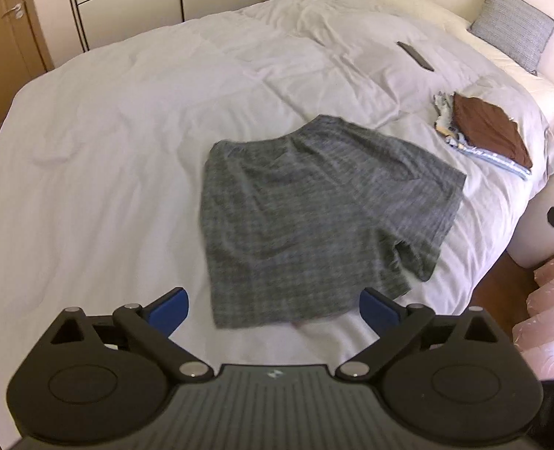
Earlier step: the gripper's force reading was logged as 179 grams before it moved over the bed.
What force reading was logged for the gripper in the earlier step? The logged force reading was 179 grams.
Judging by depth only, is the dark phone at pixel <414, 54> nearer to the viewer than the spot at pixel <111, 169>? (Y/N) N
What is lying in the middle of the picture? A grey piece of cloth
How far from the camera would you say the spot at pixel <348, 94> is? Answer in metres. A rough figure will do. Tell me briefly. From the viewpoint of this photo, the spot at pixel <348, 94> is 0.64 meters away.
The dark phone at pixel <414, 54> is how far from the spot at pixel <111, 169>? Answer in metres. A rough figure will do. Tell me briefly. From the spot at pixel <111, 169> to the dark phone at pixel <414, 54> it is 0.95 meters.
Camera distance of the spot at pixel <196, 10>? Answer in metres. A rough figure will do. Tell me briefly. The distance from the camera to the spot at pixel <196, 10> is 1.49 meters.
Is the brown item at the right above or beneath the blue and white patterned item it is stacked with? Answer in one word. Above
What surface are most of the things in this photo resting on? A white bed sheet
